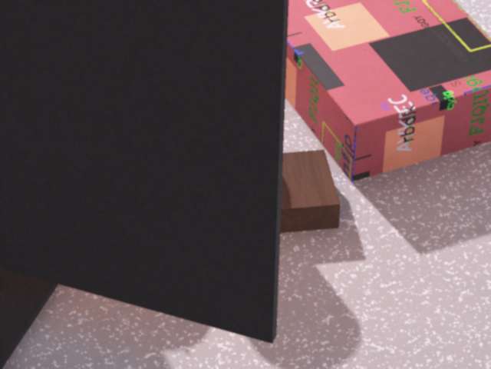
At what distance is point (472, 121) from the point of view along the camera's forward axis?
146.5 cm

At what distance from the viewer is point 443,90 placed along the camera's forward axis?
4.742ft

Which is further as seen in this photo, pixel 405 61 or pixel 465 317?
pixel 405 61

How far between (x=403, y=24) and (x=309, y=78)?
10.2cm

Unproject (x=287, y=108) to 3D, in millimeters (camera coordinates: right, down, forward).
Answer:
(35, -63, 1519)

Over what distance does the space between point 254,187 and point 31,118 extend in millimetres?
152

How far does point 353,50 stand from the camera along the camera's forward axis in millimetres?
1485

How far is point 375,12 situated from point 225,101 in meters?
0.46

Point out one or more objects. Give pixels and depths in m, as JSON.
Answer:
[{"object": "block", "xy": [308, 193], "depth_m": 1.398}]

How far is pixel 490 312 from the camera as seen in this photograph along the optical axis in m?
1.33

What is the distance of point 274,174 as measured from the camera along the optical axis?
1112 mm

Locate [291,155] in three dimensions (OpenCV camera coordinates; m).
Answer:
(0.036, -0.023, 1.433)

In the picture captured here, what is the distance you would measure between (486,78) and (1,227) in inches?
17.33

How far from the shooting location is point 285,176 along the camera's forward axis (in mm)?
1413

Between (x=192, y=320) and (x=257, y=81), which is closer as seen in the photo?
(x=257, y=81)

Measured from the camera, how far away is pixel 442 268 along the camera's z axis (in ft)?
4.50

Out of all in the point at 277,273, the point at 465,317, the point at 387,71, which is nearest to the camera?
the point at 277,273

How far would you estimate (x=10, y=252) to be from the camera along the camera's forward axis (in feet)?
4.08
